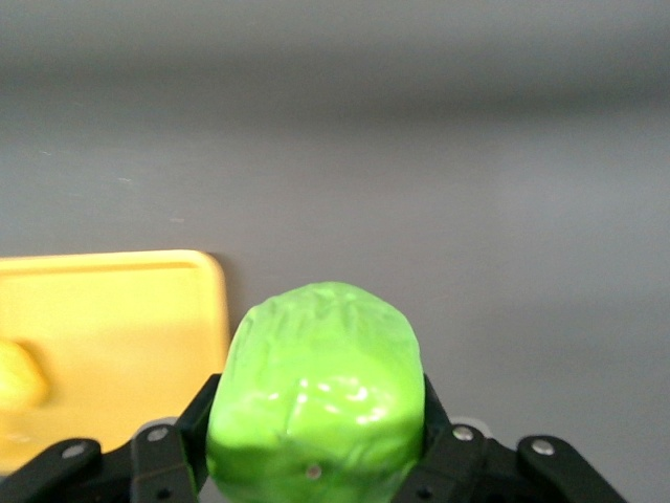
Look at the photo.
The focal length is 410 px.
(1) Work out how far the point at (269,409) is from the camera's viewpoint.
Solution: 0.106 metres
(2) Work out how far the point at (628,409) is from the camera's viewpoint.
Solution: 0.490 metres
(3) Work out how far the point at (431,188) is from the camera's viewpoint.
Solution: 0.483 metres
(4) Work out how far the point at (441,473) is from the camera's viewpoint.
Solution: 0.090 metres
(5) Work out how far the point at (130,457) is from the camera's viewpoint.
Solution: 0.108 metres
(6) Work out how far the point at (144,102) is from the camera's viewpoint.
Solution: 0.490 metres
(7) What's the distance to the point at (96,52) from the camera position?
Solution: 0.489 metres
